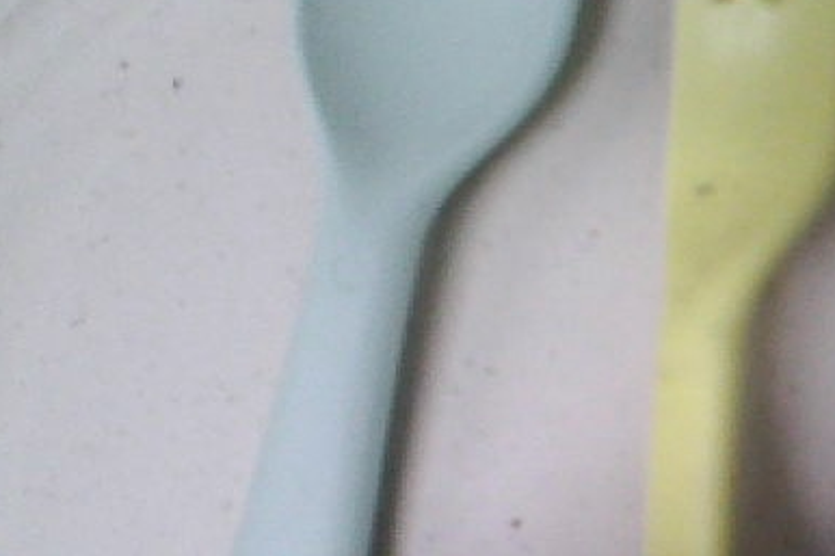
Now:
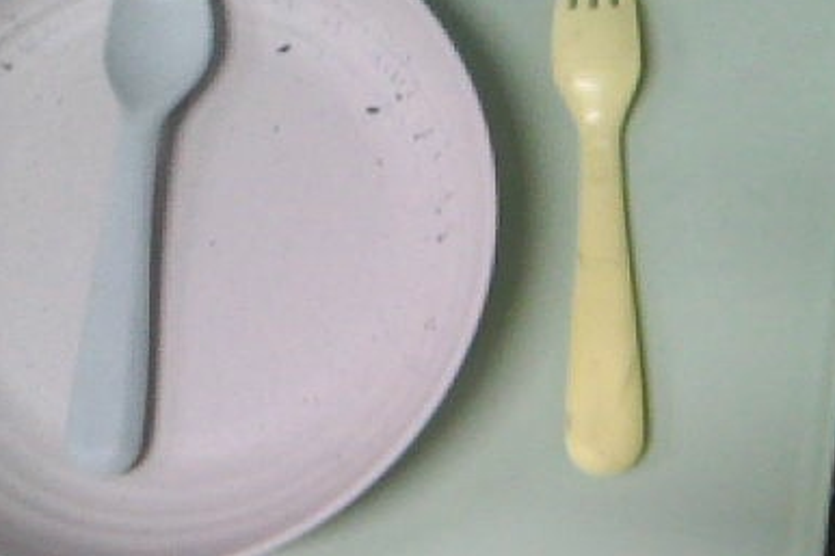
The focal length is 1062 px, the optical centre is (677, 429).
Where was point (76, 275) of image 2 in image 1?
[187, 536]
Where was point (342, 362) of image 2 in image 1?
out of view
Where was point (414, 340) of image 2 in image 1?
out of view
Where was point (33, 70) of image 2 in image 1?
out of view
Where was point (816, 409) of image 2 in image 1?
out of view
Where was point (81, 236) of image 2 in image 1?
[205, 443]
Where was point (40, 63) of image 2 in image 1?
out of view
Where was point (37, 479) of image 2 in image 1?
out of view
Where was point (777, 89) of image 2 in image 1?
out of view
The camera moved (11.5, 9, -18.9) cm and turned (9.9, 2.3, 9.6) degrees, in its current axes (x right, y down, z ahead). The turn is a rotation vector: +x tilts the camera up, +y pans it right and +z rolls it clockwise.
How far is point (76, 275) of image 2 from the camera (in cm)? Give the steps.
Match in image 1: (187, 536)
Lens distortion: small
With the camera's turn undone = (187, 536) rotated by (-9.9, -2.3, -9.6) degrees = (155, 820)
Disparity in y = 820 − 275 = 545 px
Pixels from centre = 820 − 429 = 391 px
Depth = (focal length × move down − pixels from centre × move ahead) / disparity = (1062 × 9 − 391 × (-18.9)) / 545 = (9558 − (-7389.9)) / 545 = 16947.9 / 545 = 31.1 cm
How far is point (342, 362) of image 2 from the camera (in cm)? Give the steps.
Match in image 1: out of view, so can't triangulate
Depth ≈ 30.6 cm
